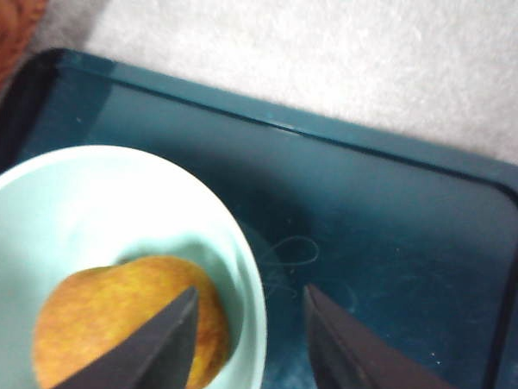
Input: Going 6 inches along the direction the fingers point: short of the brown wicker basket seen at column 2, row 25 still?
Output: No
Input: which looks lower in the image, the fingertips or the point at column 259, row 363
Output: The point at column 259, row 363
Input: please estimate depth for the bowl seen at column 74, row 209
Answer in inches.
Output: 6.3 inches
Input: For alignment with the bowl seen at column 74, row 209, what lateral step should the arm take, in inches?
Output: Left: 2.9 inches
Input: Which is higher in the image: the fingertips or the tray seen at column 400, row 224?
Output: The tray seen at column 400, row 224
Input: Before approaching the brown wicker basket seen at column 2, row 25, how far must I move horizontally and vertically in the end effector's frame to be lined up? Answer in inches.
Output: Left: 4.9 inches, up: 3.4 inches
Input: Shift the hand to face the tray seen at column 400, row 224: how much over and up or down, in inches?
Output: Right: 2.5 inches, up: 0.2 inches
